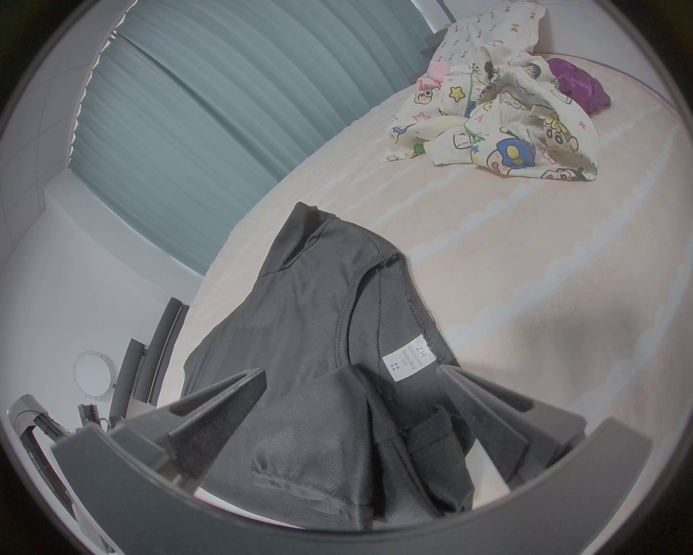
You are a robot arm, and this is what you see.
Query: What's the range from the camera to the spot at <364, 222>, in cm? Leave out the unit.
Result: 23.5
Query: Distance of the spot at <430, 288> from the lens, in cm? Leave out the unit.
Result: 13.6
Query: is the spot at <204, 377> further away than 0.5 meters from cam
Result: No.
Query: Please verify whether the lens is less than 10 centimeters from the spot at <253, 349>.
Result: No.
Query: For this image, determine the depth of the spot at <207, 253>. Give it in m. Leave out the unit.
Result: 1.927
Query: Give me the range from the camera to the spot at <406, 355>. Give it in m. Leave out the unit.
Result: 0.117
